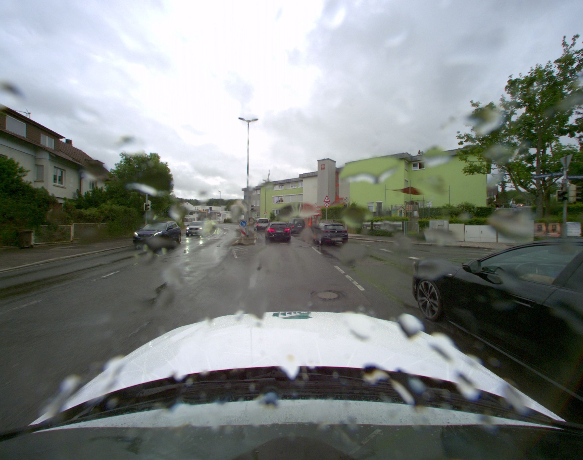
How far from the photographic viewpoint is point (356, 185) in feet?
130

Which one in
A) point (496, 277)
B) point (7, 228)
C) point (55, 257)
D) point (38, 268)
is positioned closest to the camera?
point (496, 277)

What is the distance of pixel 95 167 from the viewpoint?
87.2ft

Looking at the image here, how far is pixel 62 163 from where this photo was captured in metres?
20.5

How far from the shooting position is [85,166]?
22768 millimetres

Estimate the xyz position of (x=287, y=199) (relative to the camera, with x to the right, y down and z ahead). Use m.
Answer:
(-1.03, -7.17, 56.60)

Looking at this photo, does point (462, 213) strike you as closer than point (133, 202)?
No

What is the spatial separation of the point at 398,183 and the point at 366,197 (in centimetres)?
503

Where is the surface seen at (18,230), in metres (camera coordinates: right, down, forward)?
(-14.20, -0.01, 12.23)

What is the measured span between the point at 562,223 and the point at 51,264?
25.1 m

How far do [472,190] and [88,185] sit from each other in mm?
45654

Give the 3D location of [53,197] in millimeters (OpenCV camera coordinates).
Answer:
(-14172, -1911, 13928)

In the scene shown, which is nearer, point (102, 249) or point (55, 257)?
point (55, 257)

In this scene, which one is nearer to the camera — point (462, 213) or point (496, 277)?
point (496, 277)

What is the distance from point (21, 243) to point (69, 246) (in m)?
1.89

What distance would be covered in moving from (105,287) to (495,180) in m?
26.3

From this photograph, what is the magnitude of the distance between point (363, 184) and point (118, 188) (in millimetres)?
32976

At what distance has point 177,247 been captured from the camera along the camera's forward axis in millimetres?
13953

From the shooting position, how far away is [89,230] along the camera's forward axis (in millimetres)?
16499

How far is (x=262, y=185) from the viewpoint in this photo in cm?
6116

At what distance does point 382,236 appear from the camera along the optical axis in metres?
20.0

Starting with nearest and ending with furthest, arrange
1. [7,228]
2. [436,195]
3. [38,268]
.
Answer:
[38,268], [7,228], [436,195]

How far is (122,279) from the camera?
6442 mm
